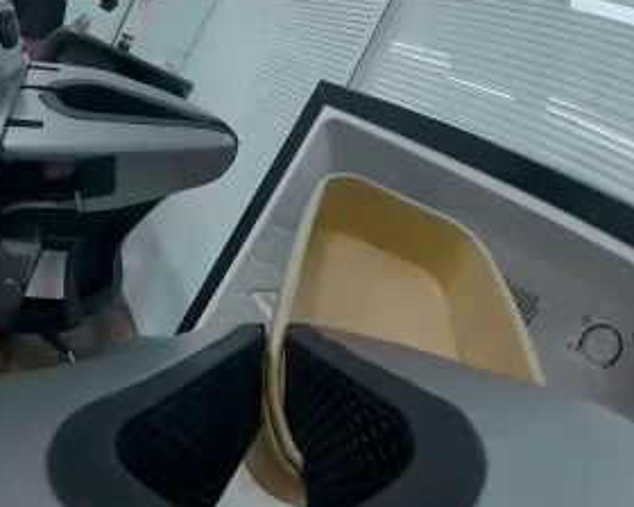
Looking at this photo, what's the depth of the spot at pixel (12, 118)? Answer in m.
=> Its depth is about 0.090 m.
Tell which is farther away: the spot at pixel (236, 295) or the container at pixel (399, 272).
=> The spot at pixel (236, 295), it's more distant.
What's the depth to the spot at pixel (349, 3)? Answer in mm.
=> Maybe 894 mm.
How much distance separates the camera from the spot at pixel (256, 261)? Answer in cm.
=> It's about 34.5 cm away.
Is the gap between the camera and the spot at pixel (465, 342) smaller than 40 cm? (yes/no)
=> Yes
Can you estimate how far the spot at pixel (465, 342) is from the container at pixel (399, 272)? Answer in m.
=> approx 0.052 m
